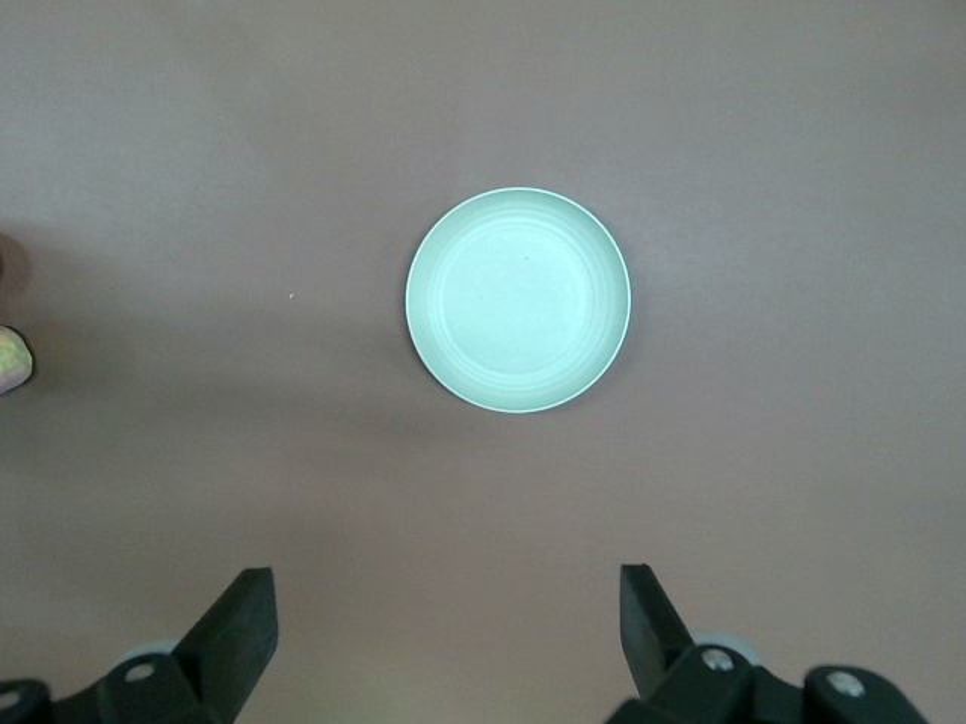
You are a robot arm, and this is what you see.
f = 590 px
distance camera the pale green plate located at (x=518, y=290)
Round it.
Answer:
The camera is 0.60 meters from the pale green plate located at (x=518, y=290).
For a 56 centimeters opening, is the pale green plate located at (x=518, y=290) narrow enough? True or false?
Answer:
True
